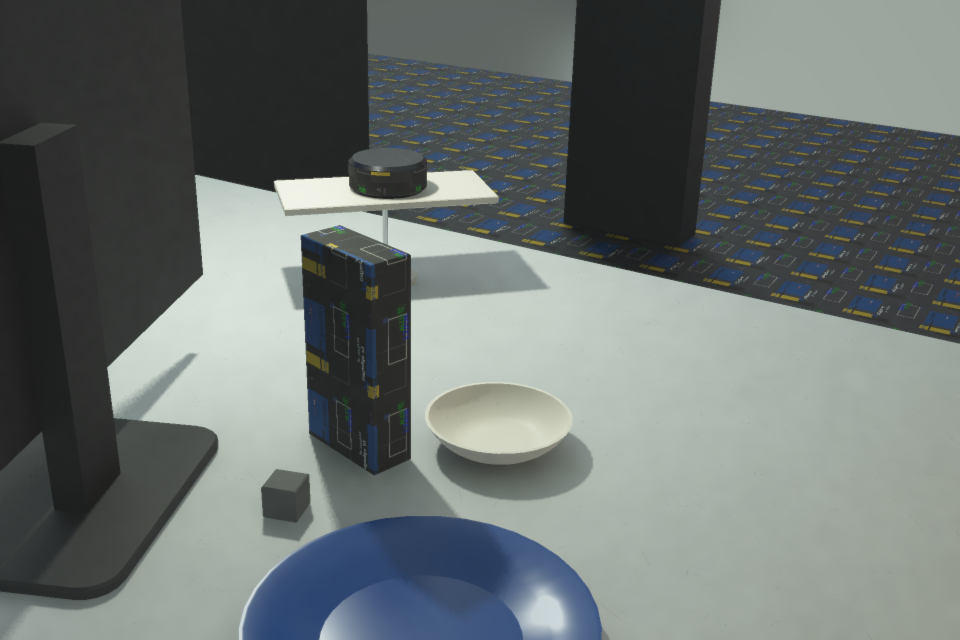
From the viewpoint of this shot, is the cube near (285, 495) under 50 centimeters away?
Nope
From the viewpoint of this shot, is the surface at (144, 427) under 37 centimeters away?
Nope
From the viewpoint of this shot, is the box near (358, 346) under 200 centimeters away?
Yep
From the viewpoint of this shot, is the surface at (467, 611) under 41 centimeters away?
Nope
